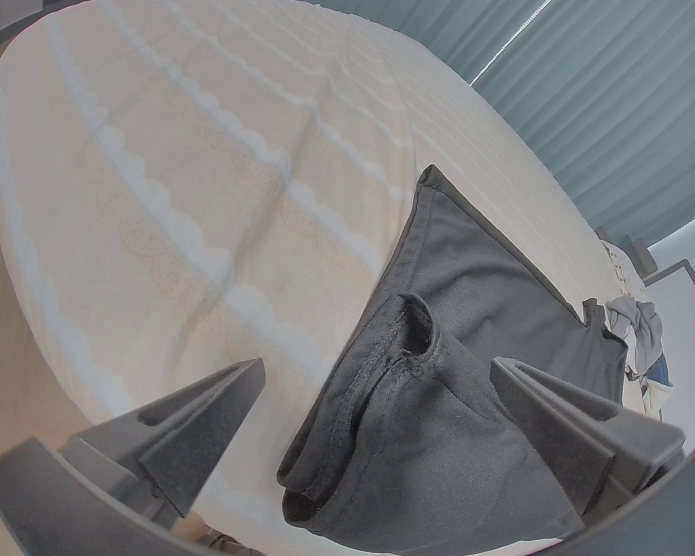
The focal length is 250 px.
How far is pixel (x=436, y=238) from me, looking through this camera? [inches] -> About 7.6 inches.
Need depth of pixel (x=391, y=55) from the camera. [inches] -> About 16.7 inches.
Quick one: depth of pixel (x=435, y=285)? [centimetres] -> About 17.0 centimetres.
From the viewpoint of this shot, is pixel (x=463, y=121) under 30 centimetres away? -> No.
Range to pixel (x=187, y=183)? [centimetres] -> About 12.3 centimetres.
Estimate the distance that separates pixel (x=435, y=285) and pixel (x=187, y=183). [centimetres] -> About 17.3 centimetres.
